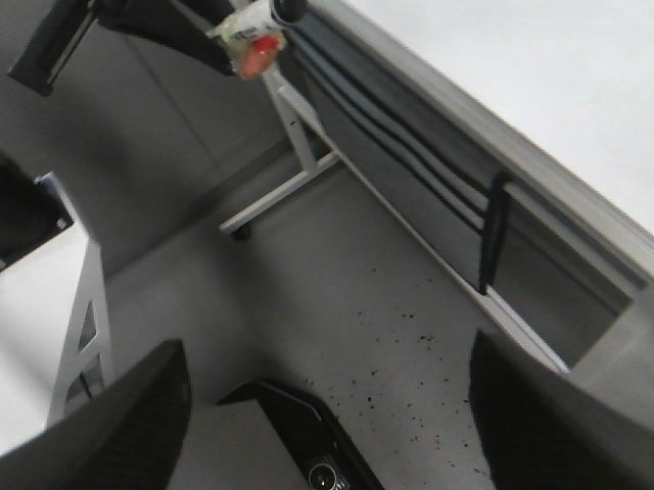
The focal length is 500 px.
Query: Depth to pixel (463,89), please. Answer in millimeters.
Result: 359 millimeters
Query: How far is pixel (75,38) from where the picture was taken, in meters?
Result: 0.23 meters
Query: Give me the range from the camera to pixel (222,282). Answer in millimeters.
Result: 1267 millimeters
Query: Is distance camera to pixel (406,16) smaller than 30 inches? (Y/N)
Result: Y
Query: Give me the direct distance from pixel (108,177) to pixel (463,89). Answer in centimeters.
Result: 92 centimeters
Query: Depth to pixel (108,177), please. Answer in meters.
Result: 1.08 meters
